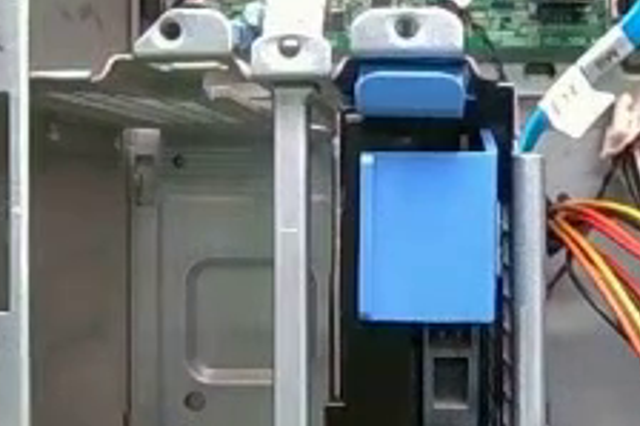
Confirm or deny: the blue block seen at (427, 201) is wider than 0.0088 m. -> yes
